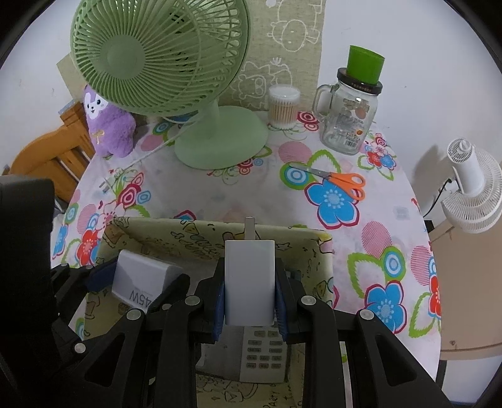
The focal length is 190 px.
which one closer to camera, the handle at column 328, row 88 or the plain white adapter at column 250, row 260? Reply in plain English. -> Comparing how far the handle at column 328, row 88 and the plain white adapter at column 250, row 260 are from the camera, the nearer is the plain white adapter.
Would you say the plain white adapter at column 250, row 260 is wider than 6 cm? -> no
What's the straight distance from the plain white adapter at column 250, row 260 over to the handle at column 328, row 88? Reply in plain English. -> The plain white adapter at column 250, row 260 and the handle at column 328, row 88 are 30 cm apart.
